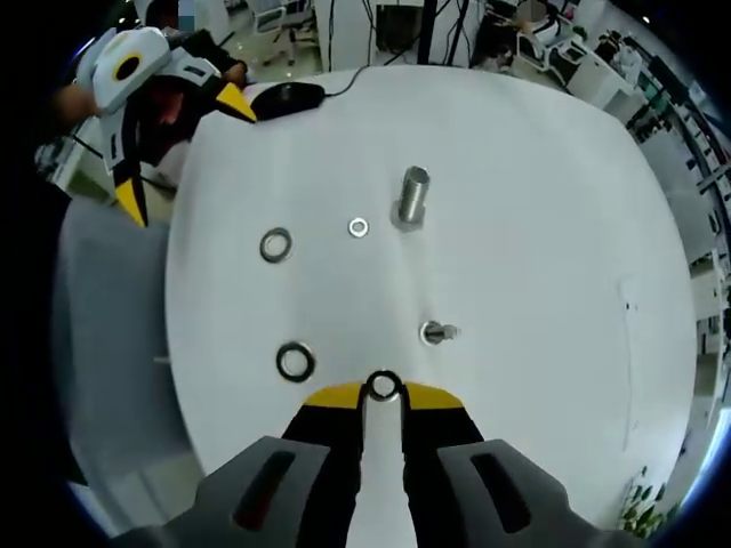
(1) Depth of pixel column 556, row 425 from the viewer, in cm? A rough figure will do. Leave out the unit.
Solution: 17
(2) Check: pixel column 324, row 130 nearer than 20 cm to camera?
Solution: No
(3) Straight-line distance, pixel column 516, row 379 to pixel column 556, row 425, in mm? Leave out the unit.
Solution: 92
